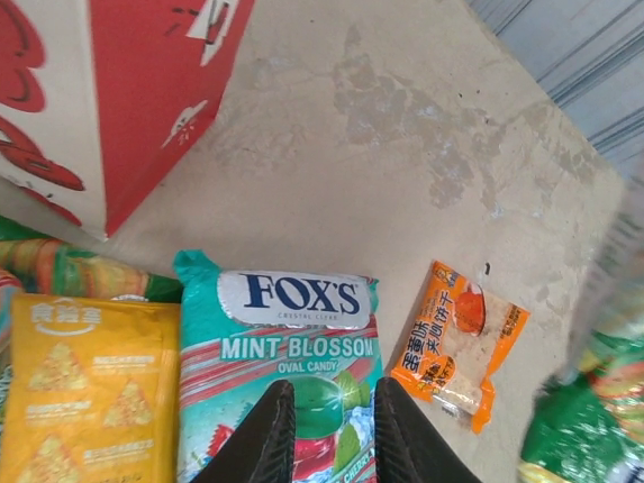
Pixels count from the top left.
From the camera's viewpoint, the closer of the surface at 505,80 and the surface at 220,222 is the surface at 220,222.
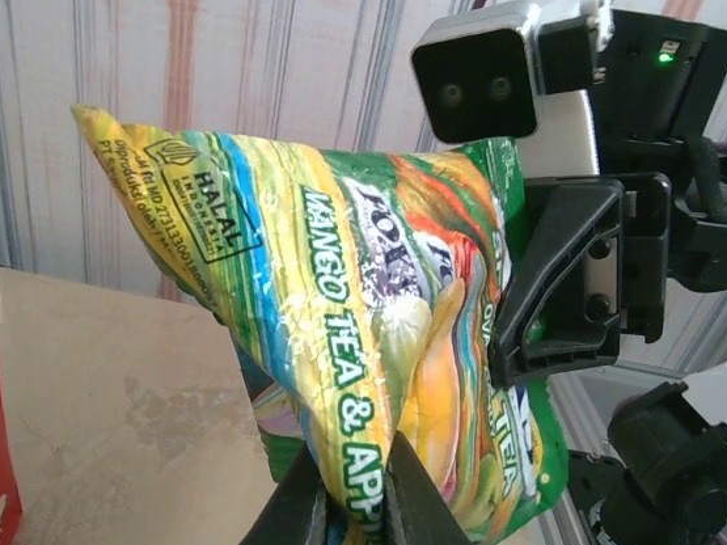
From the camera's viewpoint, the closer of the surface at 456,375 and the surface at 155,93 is the surface at 456,375.
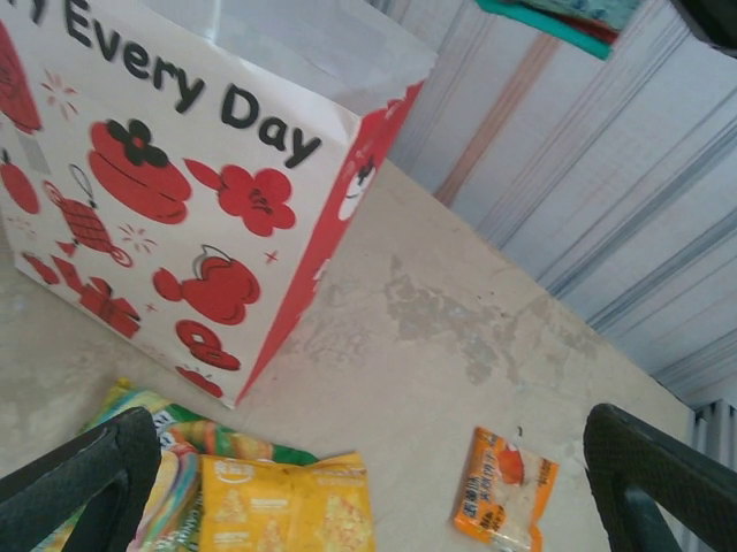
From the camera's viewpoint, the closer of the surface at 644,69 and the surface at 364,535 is the surface at 364,535.
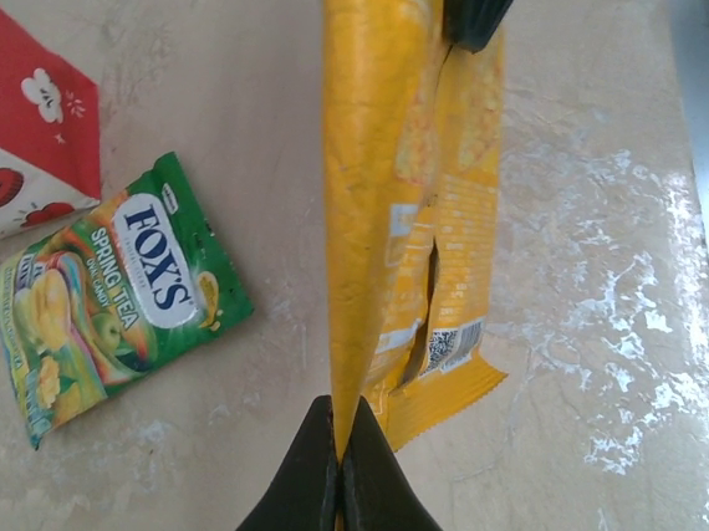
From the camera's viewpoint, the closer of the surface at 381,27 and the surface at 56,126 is the surface at 381,27.
